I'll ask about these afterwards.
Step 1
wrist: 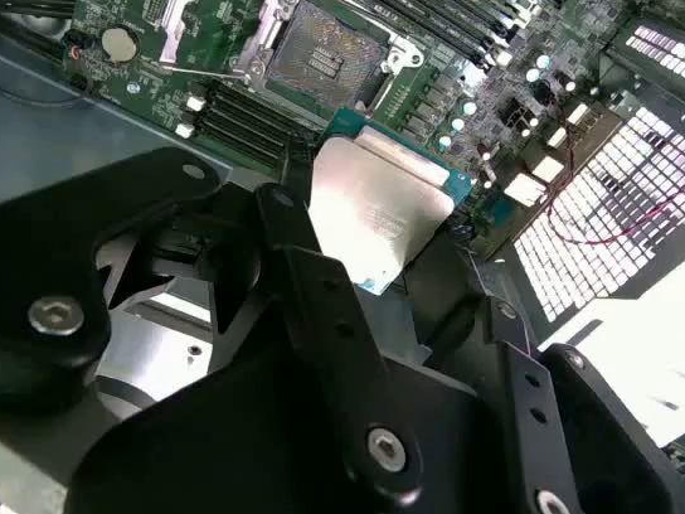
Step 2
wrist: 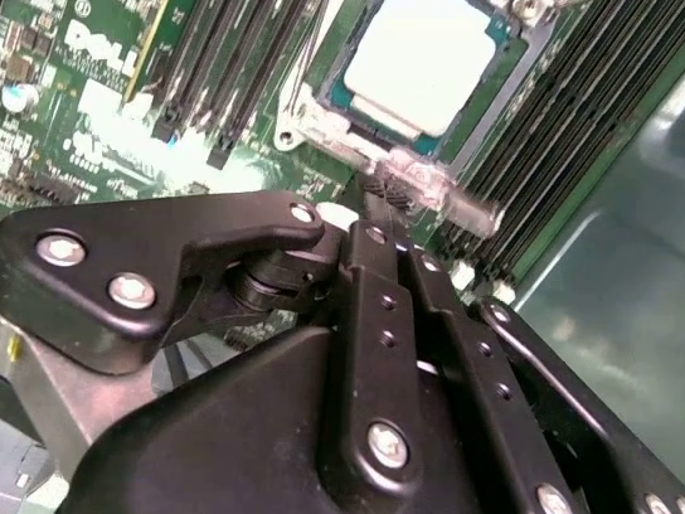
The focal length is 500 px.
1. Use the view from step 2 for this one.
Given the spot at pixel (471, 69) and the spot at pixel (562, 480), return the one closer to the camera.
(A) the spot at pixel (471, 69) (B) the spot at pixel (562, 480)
B
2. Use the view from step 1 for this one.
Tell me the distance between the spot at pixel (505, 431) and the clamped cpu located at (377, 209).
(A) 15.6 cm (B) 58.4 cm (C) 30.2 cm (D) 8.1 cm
D
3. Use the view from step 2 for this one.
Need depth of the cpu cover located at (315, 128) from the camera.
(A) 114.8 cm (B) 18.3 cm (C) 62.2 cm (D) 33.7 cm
B
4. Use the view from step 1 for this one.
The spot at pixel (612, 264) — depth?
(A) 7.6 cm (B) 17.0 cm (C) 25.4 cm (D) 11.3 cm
C
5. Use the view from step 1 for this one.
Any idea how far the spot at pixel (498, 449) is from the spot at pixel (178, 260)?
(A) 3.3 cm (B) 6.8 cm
B
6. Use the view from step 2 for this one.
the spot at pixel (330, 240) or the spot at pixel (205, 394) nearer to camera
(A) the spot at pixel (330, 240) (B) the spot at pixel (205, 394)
B
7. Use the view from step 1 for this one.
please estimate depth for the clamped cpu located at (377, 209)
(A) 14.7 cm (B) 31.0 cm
A
